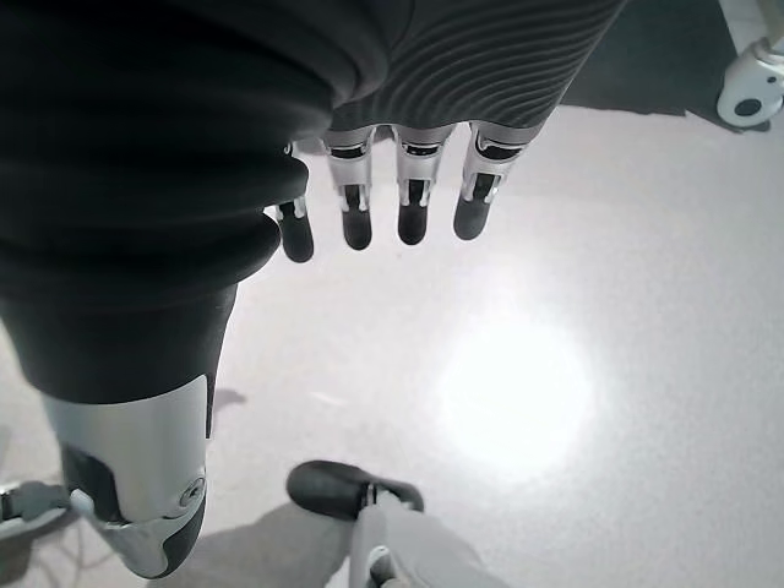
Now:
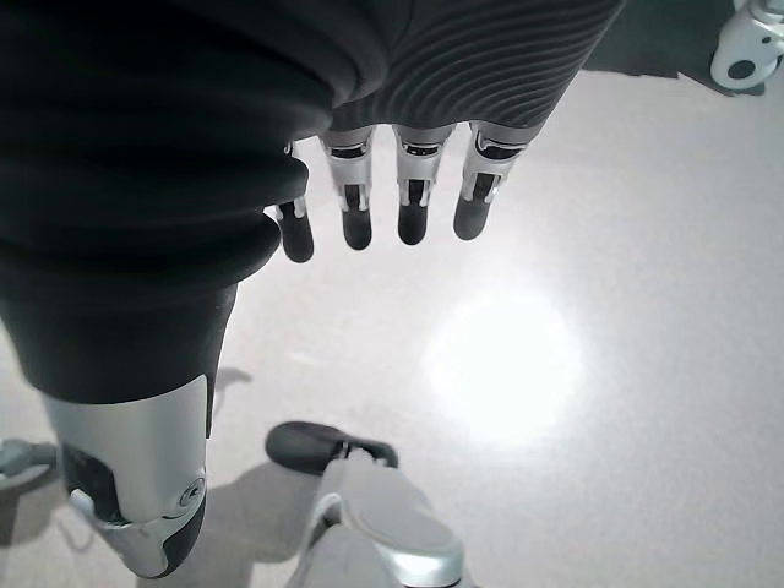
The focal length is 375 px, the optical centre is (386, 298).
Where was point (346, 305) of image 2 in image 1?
[367, 341]
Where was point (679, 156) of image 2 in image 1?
[692, 191]
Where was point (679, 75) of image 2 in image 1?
[686, 113]
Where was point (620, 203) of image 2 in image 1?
[637, 238]
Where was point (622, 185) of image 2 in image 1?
[639, 220]
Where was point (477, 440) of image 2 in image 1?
[504, 481]
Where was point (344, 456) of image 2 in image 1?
[373, 500]
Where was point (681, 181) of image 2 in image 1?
[697, 216]
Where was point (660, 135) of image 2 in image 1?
[673, 171]
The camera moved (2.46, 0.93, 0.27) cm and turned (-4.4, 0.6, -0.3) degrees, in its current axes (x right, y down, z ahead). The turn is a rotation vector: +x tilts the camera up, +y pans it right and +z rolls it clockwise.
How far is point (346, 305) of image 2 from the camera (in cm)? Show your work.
Same point in image 1: (367, 341)
Lens distortion: small
Corrected for the turn = (367, 341) rotated by (4.4, -0.6, 0.3) degrees = (363, 312)
Disparity in x = 363 - 346 = 17 px
Pixels from centre = 363 - 386 = -23 px
Depth = (focal length * move right - pixels from centre * move ahead) / disparity = (375 * 2.46 - (-23) * 0.27) / 17 = (922.5 - (-6.21)) / 17 = 928.71 / 17 = 54.6 cm
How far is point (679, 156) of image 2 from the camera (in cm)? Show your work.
Same point in image 1: (692, 191)
Lens distortion: small
Corrected for the turn = (692, 191) rotated by (4.4, -0.6, 0.3) degrees = (694, 162)
Disparity in x = 694 - 679 = 15 px
Pixels from centre = 694 - 386 = 308 px
Depth = (focal length * move right - pixels from centre * move ahead) / disparity = (375 * 2.46 - 308 * 0.27) / 15 = (922.5 - 83.16) / 15 = 839.34 / 15 = 56.0 cm
